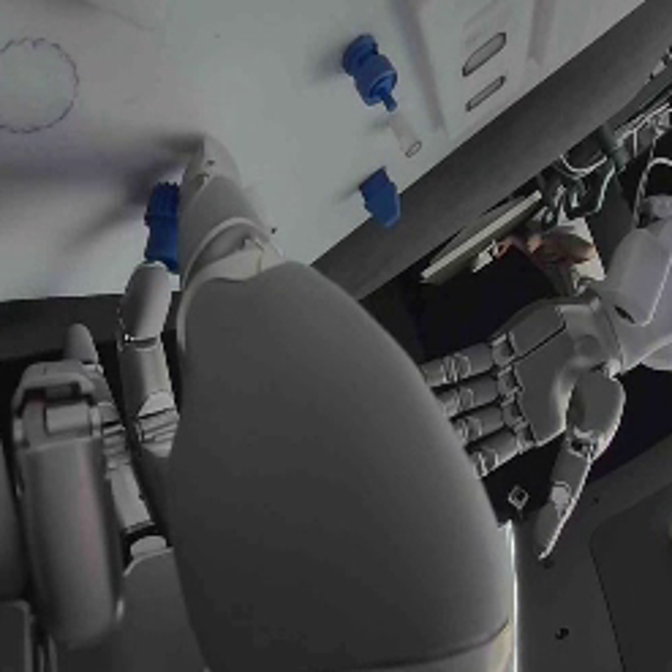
Depth to pixel 74,36, please. Measure in cm. A rough figure will do.

Close to 5 centimetres.

Depth-wise, which is further back, pixel 88,9 or pixel 295,74?

Pixel 295,74 is the farther one.

What depth does the camera see pixel 360,172 at, in cm? A rough figure will do.

Looks like 21 centimetres.

Please report the distance between the lens and pixel 360,189. Measure in cm. A rough figure will do.

Somewhere near 22 centimetres.

how far is it pixel 107,306 to pixel 74,36
Measure in cm. A rough figure will do.

Approximately 14 centimetres.

Measure pixel 88,9 to pixel 365,80, straight line. Measure in cm. A rough figure will do.

Around 9 centimetres, point to point.

Tell me how far into the scene pixel 365,80 sits, measured from the camera. Measure in cm. A rough figure will do.

Its depth is about 11 centimetres.

Is pixel 107,306 less than 10 centimetres out from the lens? Reply YES or NO.

NO

